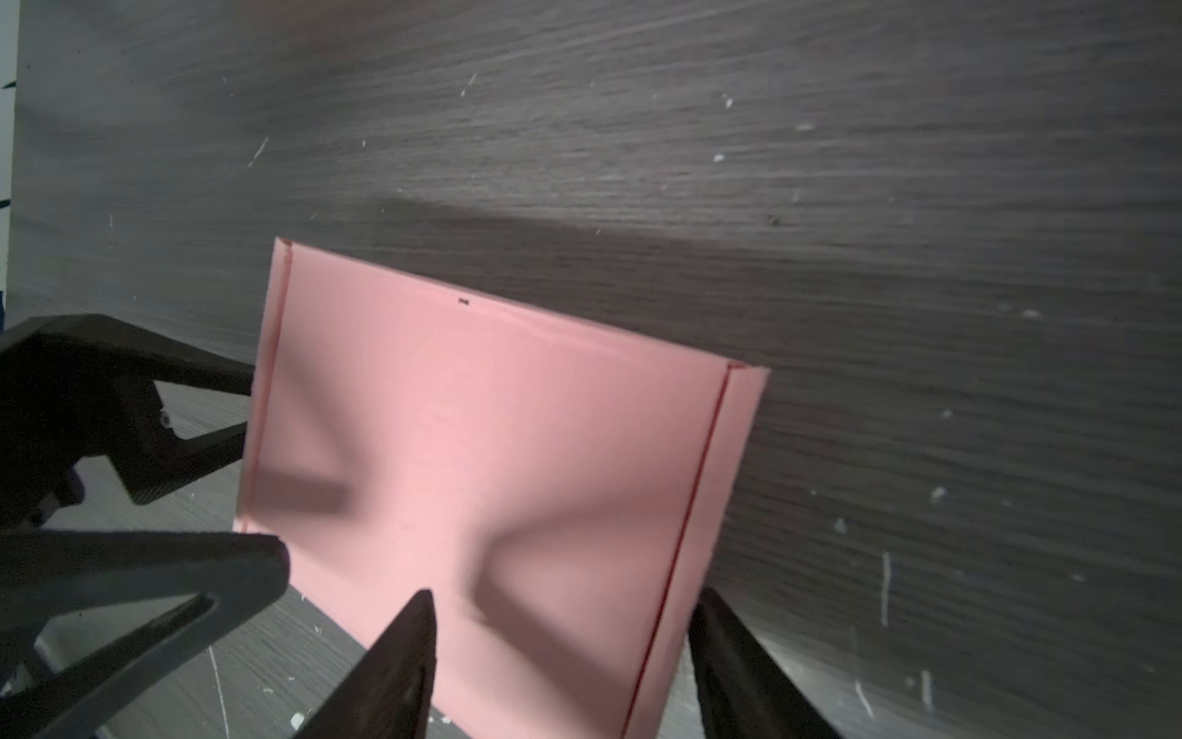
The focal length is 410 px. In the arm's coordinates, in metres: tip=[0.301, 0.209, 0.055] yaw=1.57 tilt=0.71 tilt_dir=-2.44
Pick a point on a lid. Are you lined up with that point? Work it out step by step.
Lid: pixel (486, 436)
Where the gripper would land, going straight down: (559, 609)
Gap right in the picture ≈ -0.020 m
Gap up in the picture ≈ 0.036 m
Picture right, in the arm's axes = (cos(yaw), sin(yaw)) = (cos(1.57), sin(1.57)) = (0.001, 1.000)
Picture up, in the arm's axes = (-sin(yaw), cos(yaw)) = (-1.000, 0.001)
Move = gap right * picture right + gap up * picture up = -0.020 * (0.001, 1.000) + 0.036 * (-1.000, 0.001) = (-0.036, -0.020) m
Goal = tip + move = (0.301, 0.209) + (-0.036, -0.020) = (0.265, 0.189) m
Distance to move = sqrt((-0.036)^2 + (-0.020)^2) = 0.041 m
Lined up (within 0.02 m)? 0.041 >= 0.02, so no
